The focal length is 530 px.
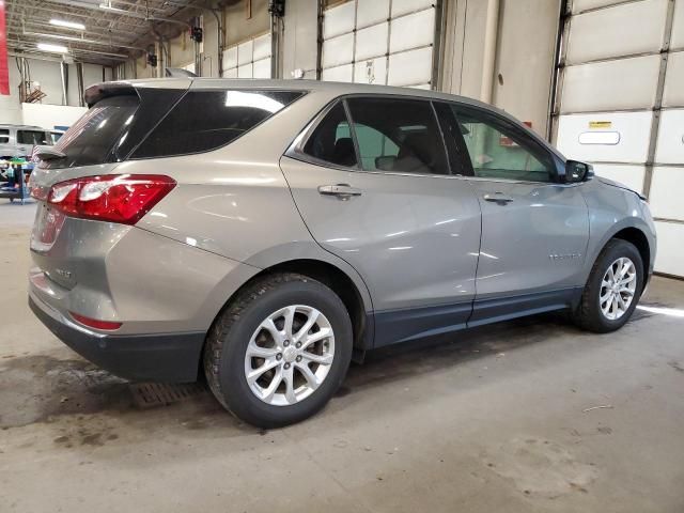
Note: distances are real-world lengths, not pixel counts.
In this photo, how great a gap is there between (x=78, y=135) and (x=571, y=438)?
2.47 m

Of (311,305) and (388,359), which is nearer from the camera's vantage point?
(311,305)

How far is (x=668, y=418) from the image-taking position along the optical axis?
8.15 feet

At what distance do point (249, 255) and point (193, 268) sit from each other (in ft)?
0.70

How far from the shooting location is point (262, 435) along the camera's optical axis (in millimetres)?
2215

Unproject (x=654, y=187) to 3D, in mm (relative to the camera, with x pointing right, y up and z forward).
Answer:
(3616, 797, 6121)

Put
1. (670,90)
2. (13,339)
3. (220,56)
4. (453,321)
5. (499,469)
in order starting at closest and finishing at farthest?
(499,469) < (453,321) < (13,339) < (670,90) < (220,56)

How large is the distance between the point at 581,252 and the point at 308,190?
6.60 feet

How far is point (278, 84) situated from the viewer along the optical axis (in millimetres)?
2311

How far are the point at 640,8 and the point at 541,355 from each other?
491cm

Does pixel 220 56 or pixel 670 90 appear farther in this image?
pixel 220 56

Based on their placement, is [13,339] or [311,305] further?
[13,339]

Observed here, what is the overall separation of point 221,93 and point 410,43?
7421 millimetres

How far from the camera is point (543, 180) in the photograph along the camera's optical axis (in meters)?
3.13

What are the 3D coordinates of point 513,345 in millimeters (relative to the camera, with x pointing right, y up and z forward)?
(1111, -578, 3428)

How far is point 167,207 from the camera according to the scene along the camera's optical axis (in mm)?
1893

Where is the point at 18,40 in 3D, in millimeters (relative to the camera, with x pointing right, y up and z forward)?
(-11751, 7867, 19234)

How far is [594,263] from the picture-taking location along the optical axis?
348 centimetres

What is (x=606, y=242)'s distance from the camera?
3.46 metres

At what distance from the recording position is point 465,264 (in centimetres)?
270

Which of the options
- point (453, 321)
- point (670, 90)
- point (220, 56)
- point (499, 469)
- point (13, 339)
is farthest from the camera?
point (220, 56)

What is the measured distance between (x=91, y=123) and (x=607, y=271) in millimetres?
3189

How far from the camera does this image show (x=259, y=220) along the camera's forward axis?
2.04 m
